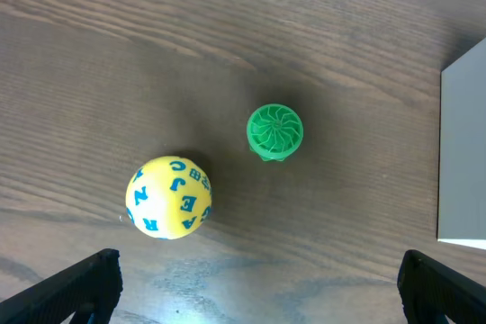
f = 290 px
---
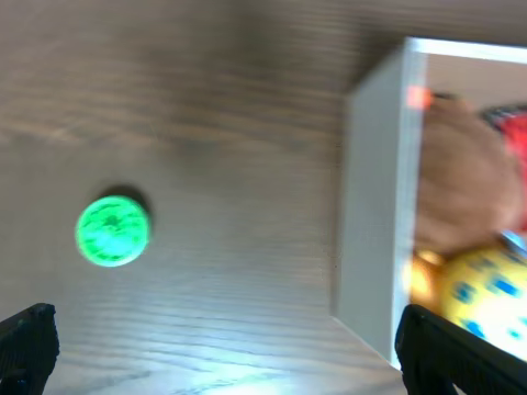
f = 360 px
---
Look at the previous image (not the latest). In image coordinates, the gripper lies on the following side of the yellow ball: right.
